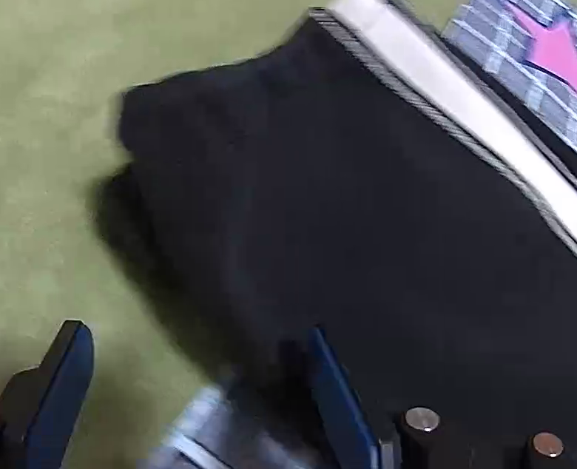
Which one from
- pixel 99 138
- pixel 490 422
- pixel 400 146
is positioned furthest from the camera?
pixel 400 146

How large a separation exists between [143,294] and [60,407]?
74 mm

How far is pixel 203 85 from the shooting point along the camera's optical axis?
0.579 ft

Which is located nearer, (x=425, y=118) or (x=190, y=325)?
(x=190, y=325)

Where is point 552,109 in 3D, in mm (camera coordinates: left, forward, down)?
(-220, 317, -96)

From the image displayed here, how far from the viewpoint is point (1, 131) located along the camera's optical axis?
16.3 centimetres

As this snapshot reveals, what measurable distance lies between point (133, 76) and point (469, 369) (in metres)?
0.198

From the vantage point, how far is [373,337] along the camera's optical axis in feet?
0.521

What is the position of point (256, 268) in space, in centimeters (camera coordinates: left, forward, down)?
(1.1, 15.2, 1.2)

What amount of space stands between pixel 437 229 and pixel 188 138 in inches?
4.35

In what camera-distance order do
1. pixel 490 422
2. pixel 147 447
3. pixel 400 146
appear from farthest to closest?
pixel 400 146
pixel 490 422
pixel 147 447

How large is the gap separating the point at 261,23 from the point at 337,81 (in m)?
0.080

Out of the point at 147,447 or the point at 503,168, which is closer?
the point at 147,447

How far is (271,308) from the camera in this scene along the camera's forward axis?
14.7 centimetres

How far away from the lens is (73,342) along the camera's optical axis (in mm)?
98

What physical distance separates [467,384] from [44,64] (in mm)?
234

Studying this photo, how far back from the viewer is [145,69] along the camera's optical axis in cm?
20.7

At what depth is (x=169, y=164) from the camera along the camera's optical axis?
15.7cm

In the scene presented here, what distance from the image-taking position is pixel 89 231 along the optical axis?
0.159m

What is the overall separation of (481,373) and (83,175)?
0.586 ft

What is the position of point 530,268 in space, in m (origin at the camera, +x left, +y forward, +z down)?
(-0.120, 0.202, 0.017)

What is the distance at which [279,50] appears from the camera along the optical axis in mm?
208

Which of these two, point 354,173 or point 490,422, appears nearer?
point 490,422
